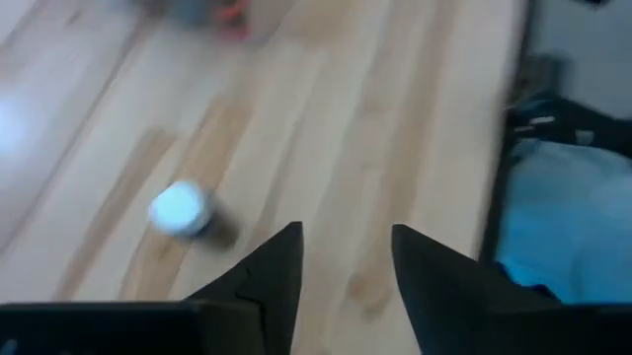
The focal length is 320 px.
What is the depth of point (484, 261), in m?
0.277
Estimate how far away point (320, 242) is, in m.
0.275
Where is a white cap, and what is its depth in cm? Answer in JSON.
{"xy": [181, 211], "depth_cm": 17.9}
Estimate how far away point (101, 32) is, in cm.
32.5
